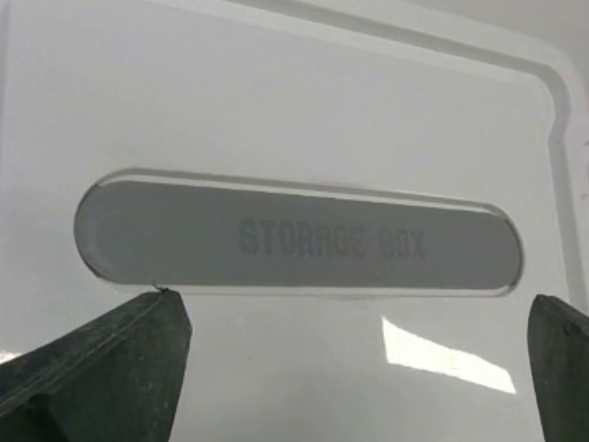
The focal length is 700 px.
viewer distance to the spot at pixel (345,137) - 254 millimeters.
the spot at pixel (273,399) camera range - 217 millimeters.
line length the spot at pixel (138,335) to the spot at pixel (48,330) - 81 millimeters.
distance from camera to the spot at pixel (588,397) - 100 millimeters.
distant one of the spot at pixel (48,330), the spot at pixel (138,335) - The spot at pixel (48,330).
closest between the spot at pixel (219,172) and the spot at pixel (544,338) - The spot at pixel (544,338).
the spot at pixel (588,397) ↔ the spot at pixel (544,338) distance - 29 millimeters.
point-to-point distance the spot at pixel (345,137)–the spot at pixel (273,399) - 96 millimeters.
